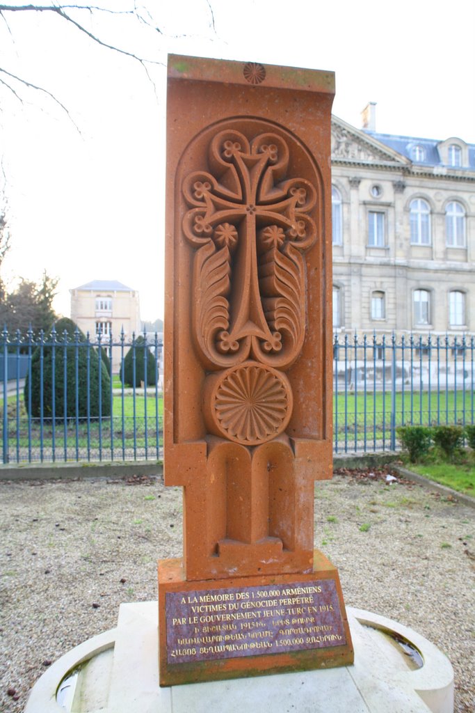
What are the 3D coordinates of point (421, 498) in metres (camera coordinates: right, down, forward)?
(2.49, 1.92, 6.85)

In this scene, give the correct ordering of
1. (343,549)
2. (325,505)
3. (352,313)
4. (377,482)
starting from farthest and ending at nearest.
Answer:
(352,313) > (377,482) > (325,505) > (343,549)

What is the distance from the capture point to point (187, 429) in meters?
2.39

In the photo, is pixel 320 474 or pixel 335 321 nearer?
pixel 320 474

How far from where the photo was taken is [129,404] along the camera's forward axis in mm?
15594

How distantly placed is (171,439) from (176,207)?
42.3 inches

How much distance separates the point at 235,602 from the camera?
2.28 m

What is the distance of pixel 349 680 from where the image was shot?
216 centimetres

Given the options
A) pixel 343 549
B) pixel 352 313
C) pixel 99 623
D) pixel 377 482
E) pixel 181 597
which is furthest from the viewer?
pixel 352 313

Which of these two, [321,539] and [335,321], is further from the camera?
[335,321]

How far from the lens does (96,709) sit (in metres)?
2.11

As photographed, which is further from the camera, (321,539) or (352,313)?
(352,313)

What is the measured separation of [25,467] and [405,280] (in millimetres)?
26021

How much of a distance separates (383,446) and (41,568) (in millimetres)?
6311

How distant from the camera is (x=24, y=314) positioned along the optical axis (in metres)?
26.9

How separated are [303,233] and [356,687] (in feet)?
6.66

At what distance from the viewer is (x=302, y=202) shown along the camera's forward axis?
2.50 metres

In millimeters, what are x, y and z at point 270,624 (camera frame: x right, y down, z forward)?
(145, 1185, 2248)

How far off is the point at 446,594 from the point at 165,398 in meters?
3.13

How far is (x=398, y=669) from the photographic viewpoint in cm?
234

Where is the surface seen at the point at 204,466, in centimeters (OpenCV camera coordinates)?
(-15, 51, 234)

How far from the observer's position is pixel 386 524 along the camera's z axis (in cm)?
579

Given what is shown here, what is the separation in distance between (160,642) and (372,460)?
23.5ft
